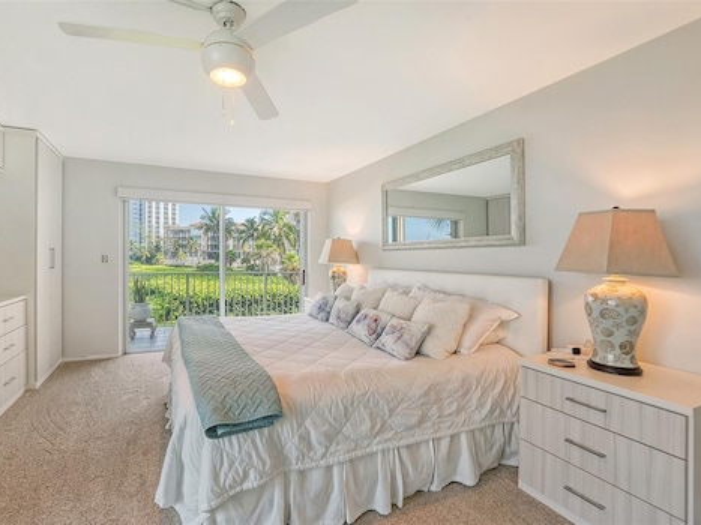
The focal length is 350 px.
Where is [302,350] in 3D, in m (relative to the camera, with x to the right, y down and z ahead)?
(-0.35, 0.60, 2.36)

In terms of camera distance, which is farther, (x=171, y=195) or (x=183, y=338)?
(x=171, y=195)

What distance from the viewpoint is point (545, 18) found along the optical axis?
183 cm

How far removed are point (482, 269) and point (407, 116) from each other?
1399 millimetres

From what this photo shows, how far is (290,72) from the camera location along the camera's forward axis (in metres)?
2.16

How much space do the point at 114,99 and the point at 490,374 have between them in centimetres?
322

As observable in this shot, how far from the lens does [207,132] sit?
3.10 metres

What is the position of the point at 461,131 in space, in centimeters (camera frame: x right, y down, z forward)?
(92, -113, 314)

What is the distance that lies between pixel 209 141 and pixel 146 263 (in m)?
2.06

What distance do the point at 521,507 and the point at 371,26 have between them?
8.48 ft

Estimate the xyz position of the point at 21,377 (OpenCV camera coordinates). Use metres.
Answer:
(-2.98, 1.04, 2.77)

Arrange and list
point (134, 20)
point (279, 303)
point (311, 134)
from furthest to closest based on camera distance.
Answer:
point (279, 303) > point (311, 134) > point (134, 20)

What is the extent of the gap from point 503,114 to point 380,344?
6.46 ft

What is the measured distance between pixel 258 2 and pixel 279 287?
4.09 meters

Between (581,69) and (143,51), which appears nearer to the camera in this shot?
(143,51)

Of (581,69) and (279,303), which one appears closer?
(581,69)

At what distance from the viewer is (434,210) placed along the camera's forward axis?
137 inches

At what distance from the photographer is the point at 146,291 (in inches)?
173

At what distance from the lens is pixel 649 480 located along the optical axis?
5.31ft

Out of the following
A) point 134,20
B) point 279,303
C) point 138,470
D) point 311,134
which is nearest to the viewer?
point 134,20

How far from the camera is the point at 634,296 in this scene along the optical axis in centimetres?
191

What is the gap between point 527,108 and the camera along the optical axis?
266 centimetres

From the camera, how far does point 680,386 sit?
1766mm
